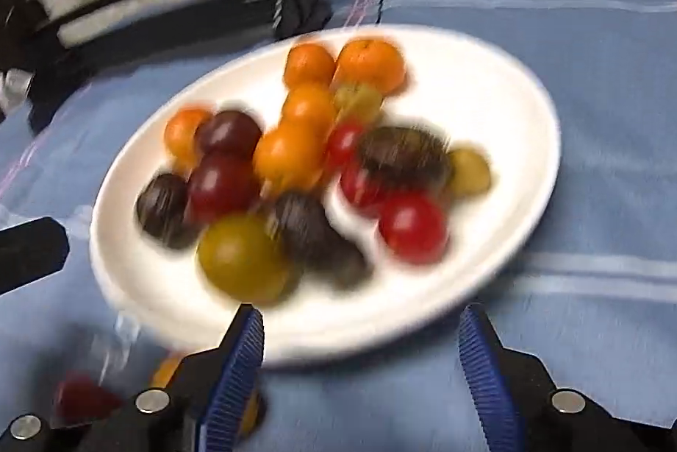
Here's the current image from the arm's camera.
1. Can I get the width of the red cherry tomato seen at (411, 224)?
2.8 cm wide.
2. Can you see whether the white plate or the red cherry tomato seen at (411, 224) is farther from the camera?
That's the white plate.
